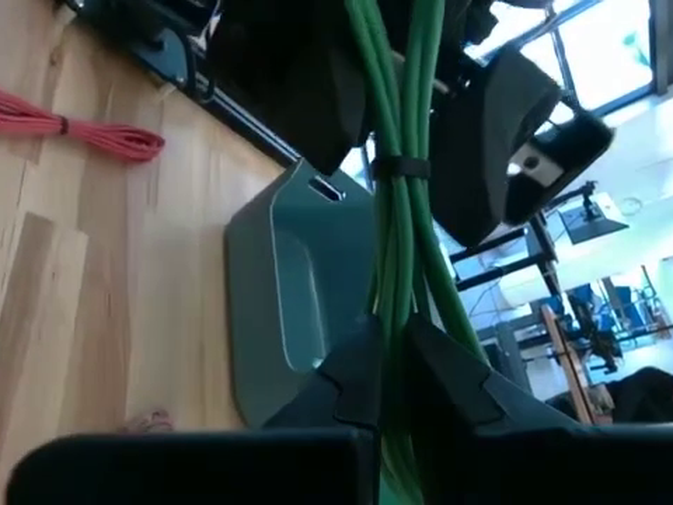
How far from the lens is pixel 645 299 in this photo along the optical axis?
387.7 centimetres

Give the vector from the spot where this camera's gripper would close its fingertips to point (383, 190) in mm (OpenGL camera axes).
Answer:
(-4, 32, 12)

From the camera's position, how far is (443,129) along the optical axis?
0.139 m

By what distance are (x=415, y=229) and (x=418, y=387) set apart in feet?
0.109

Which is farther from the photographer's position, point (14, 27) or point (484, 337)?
point (484, 337)

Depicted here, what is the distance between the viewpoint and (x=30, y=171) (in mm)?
325

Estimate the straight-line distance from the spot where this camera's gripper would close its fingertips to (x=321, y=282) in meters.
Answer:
0.473

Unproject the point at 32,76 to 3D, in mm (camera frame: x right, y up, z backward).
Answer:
(-235, 136, -356)

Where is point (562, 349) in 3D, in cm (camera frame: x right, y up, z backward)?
(147.0, -63.2, -287.4)

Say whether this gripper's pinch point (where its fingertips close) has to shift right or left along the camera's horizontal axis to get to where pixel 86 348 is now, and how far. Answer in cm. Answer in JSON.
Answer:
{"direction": "left", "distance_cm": 18.4}

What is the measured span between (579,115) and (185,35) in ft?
1.482

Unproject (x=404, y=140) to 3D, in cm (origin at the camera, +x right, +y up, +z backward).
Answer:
(1.4, 2.3, -9.5)

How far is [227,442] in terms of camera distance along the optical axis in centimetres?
3.5

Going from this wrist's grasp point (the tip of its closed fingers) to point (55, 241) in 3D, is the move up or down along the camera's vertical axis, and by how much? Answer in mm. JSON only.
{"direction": "up", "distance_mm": 26}

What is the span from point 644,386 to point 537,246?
1.118 m

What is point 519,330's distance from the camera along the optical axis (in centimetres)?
318.6

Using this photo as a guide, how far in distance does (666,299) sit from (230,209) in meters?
4.625

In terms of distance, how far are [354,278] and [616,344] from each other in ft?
11.181

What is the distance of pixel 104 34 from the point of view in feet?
1.413

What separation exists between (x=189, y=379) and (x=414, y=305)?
32.0cm

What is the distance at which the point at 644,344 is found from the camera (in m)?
3.575

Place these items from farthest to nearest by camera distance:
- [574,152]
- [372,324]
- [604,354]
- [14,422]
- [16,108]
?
[604,354] → [16,108] → [14,422] → [574,152] → [372,324]

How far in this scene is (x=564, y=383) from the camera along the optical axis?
10.527 ft

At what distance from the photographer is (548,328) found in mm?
3021

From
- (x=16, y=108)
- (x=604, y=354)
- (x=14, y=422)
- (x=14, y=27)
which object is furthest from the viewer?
(x=604, y=354)

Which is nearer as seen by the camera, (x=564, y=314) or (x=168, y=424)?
(x=168, y=424)

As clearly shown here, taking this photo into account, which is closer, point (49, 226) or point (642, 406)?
point (49, 226)
